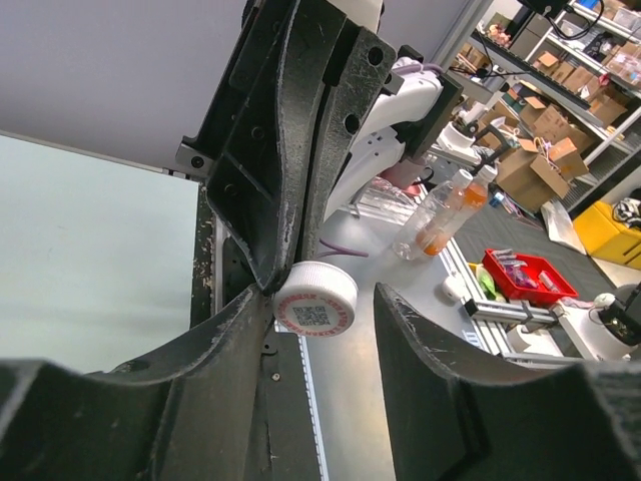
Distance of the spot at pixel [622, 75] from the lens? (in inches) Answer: About 132.8 in
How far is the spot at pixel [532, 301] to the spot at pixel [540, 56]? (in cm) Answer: About 331.4 cm
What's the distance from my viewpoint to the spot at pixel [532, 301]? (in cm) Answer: About 183.4 cm
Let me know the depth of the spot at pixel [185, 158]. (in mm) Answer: About 193 mm
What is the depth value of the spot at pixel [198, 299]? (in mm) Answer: About 538 mm
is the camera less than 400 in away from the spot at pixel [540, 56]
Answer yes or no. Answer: Yes
